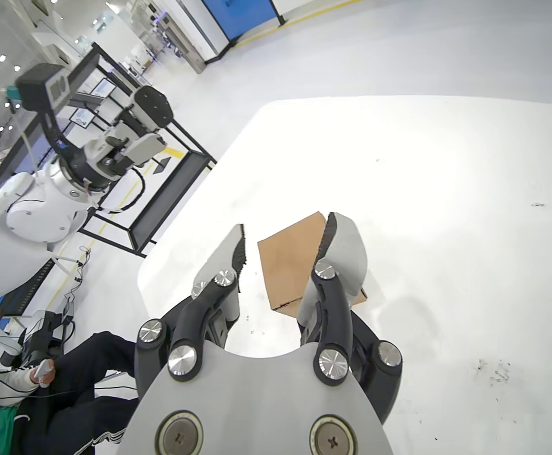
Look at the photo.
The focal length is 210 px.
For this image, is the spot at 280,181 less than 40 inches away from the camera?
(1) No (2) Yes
(2) Yes
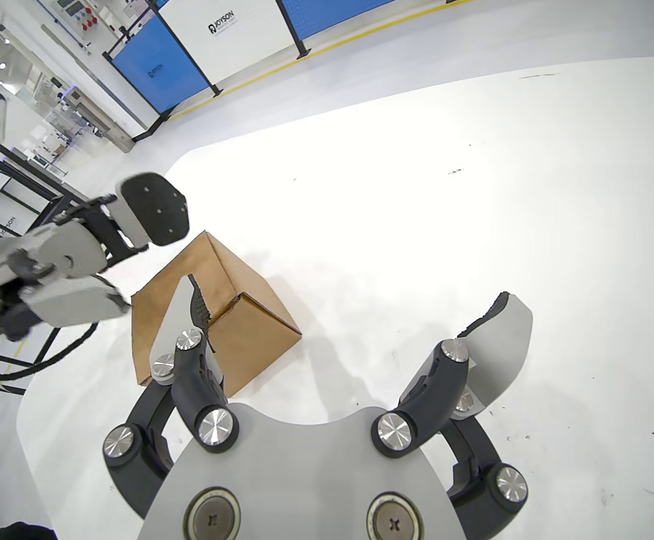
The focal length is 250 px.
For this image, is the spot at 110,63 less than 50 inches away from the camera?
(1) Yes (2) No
(2) No
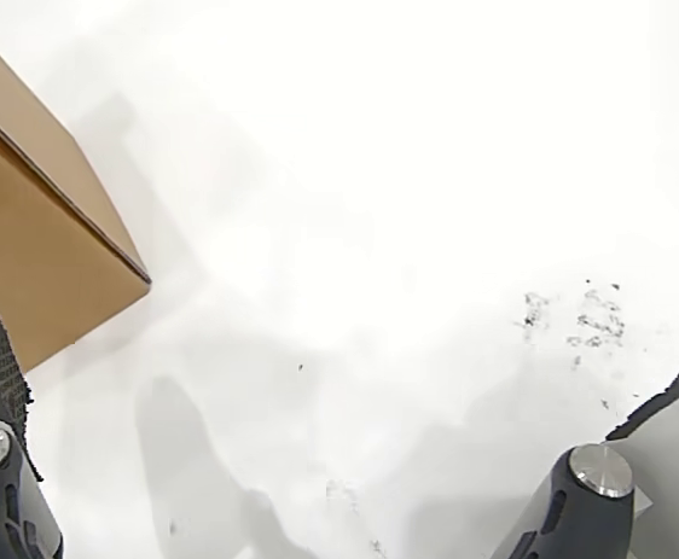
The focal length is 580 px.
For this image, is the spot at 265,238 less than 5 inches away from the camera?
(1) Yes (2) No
(2) No
